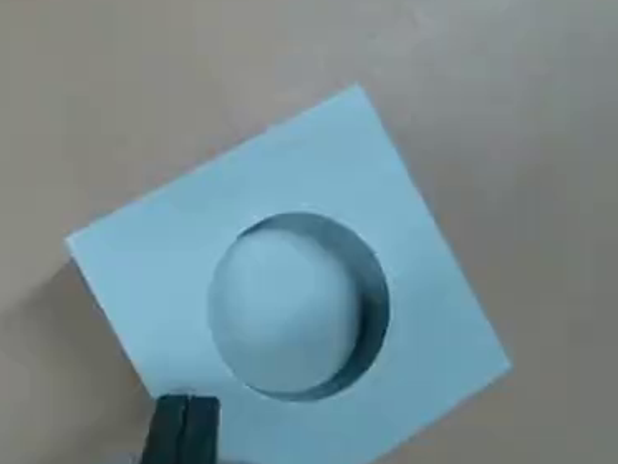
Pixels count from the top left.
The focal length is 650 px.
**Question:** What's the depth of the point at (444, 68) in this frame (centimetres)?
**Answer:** about 27.6 cm

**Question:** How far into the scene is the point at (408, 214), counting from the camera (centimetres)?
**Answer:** about 18.2 cm

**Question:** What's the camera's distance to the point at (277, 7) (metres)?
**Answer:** about 0.257 m

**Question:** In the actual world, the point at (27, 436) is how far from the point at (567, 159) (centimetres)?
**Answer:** about 24.5 cm

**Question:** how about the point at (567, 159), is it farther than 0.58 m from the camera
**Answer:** no

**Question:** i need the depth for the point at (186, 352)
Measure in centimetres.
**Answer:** about 16.1 cm

